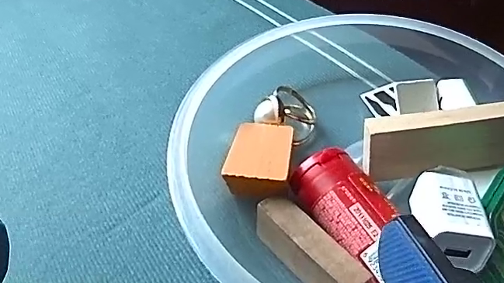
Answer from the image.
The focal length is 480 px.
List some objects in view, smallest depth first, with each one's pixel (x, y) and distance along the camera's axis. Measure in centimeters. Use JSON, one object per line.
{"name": "white power adapter", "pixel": [446, 205], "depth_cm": 17.2}
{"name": "wooden block", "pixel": [257, 162], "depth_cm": 21.9}
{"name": "metal ring", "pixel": [293, 108], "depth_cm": 27.2}

